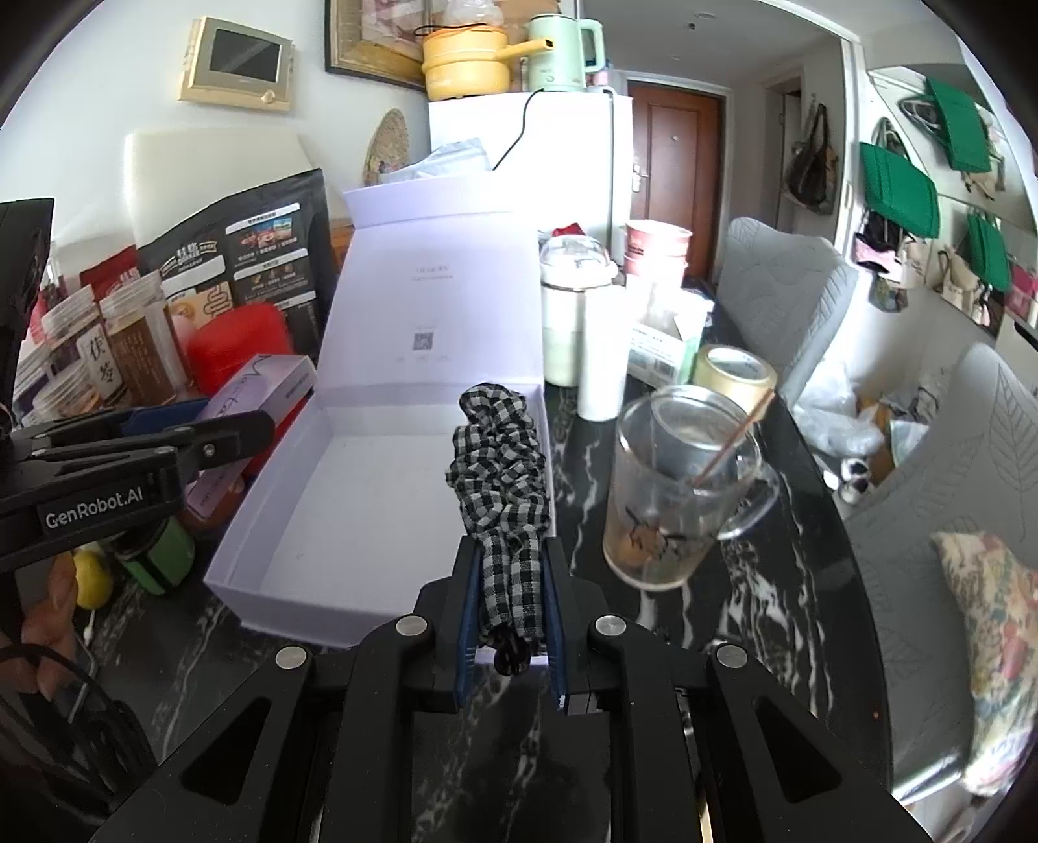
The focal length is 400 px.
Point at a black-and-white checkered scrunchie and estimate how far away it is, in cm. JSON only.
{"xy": [495, 472], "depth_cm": 12.6}
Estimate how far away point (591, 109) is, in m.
0.692
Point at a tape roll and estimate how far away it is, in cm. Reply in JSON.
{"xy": [712, 373], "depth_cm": 39.8}
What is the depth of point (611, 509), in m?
0.241
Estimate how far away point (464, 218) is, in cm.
41.0
